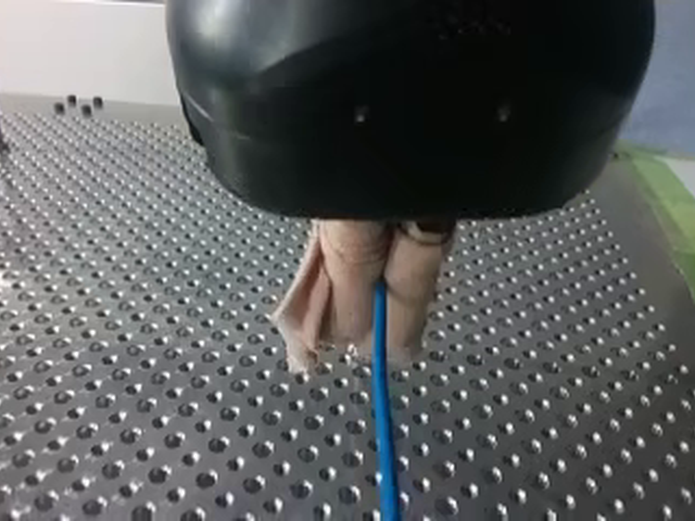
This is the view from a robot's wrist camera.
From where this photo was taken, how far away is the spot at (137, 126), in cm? 65.5
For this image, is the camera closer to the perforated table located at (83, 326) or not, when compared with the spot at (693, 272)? yes
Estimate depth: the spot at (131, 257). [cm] 43.3
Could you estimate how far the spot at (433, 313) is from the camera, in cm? 39.5
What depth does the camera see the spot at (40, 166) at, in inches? 22.0
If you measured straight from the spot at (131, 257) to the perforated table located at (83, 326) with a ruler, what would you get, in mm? 80
